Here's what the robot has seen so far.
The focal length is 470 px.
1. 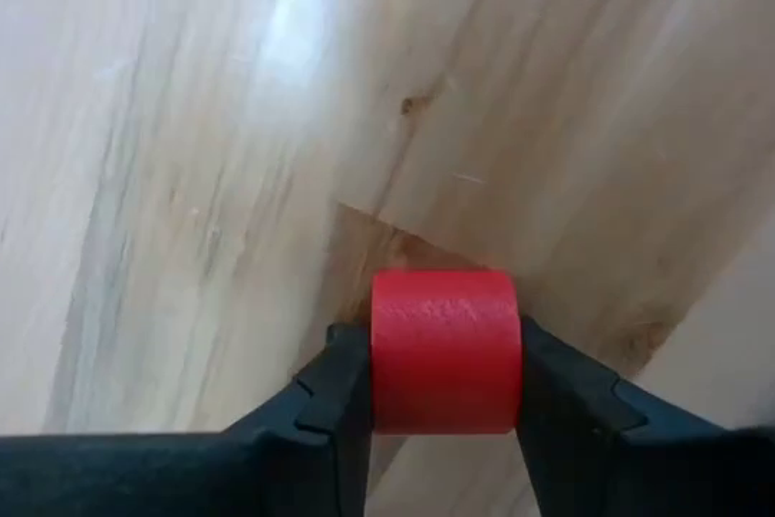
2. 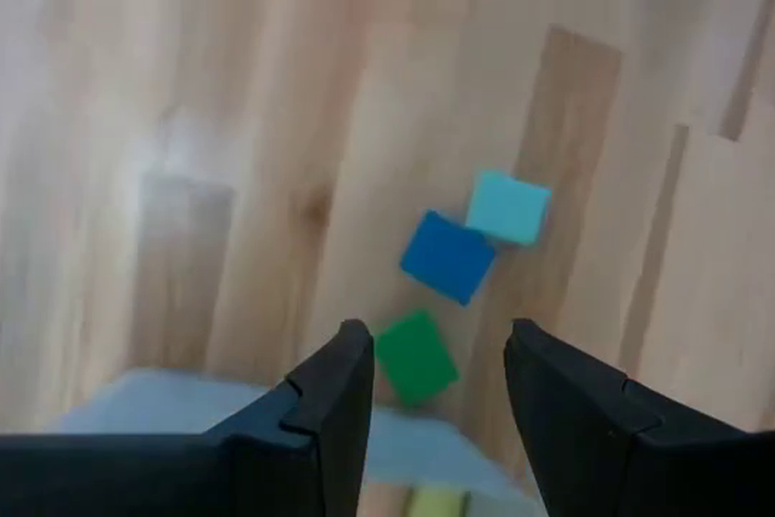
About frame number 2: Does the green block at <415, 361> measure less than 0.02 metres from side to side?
no

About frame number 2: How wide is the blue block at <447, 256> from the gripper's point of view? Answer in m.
I'd estimate 0.040 metres.

